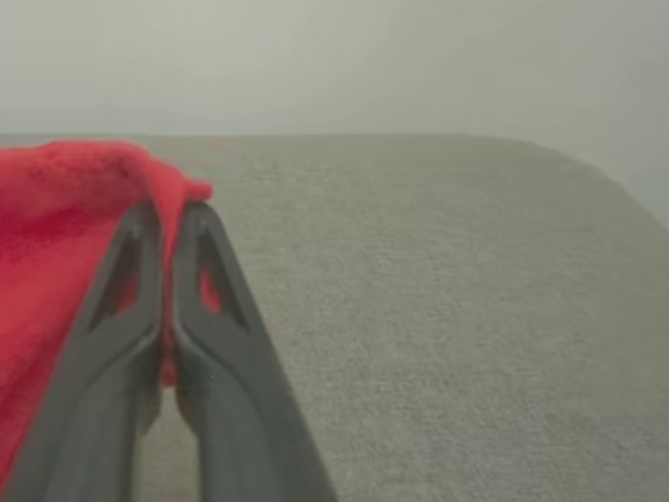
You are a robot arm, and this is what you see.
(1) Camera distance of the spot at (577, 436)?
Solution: 27.5cm.
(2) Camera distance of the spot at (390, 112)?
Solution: 62.5cm.
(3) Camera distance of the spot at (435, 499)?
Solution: 23.9cm.
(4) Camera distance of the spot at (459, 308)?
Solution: 32.3cm.
